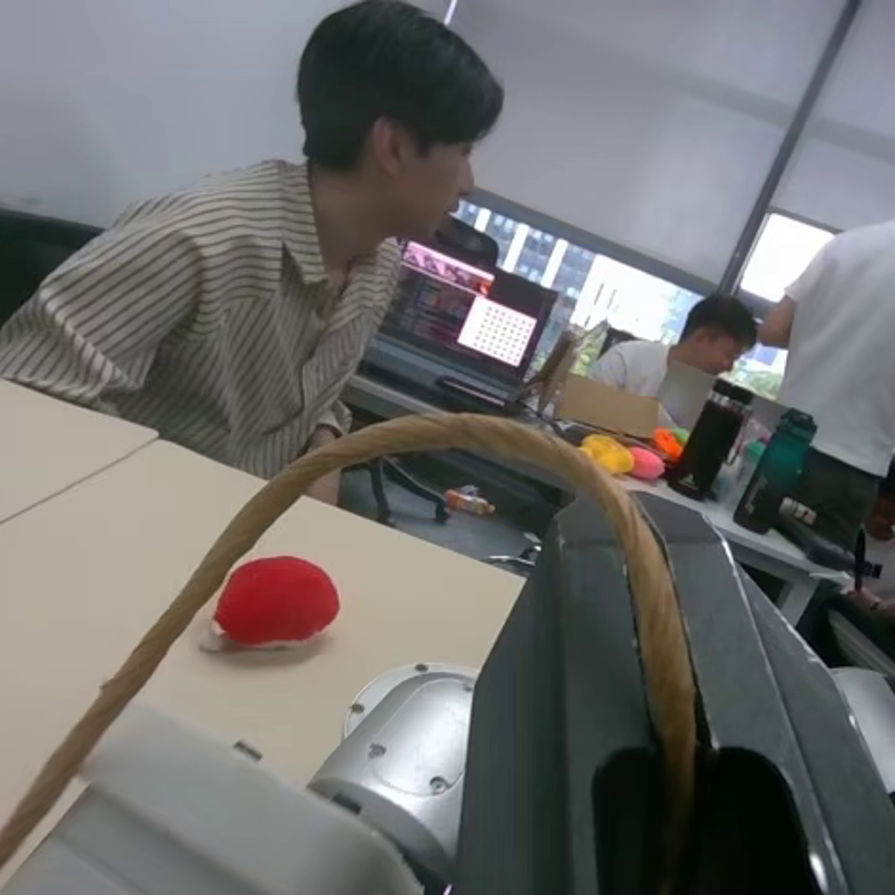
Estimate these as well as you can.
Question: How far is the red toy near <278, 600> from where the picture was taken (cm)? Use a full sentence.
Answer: The estimated depth of the red toy near <278, 600> from the camera is 43.3 cm.

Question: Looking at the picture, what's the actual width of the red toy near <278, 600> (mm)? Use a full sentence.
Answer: For the red toy near <278, 600>, the width is 69 mm.

